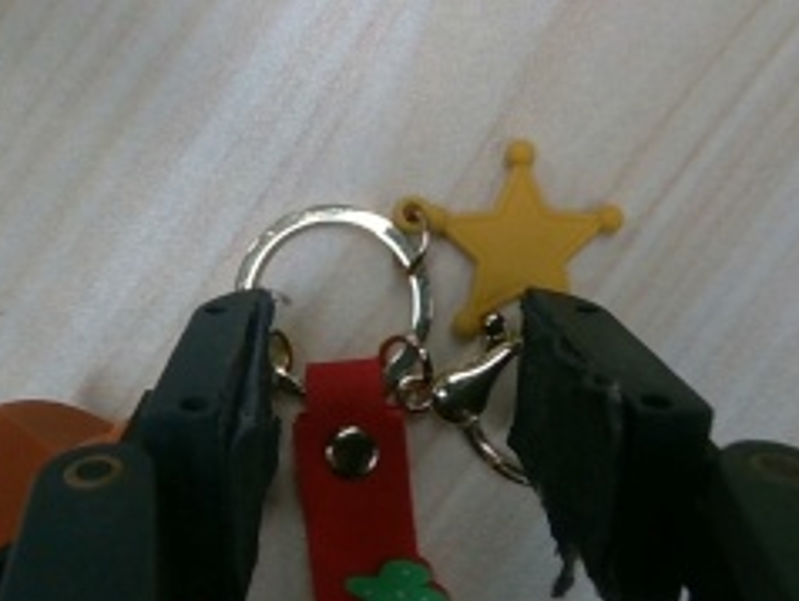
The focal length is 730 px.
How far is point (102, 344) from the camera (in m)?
0.113
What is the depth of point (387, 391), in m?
0.108
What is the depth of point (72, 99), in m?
0.112
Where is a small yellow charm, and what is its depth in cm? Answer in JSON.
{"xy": [518, 240], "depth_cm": 10.9}
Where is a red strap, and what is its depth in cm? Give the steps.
Position in the image: (367, 562)
Opposite edges: (309, 539), (412, 525)
Size in the image = sqrt((412 - 309)^2 + (539 - 525)^2) = 104 px
Real size: about 1.6 cm
Depth = focal length * real size / size in the image = 730 * 1.6 / 104 = 11.2 cm
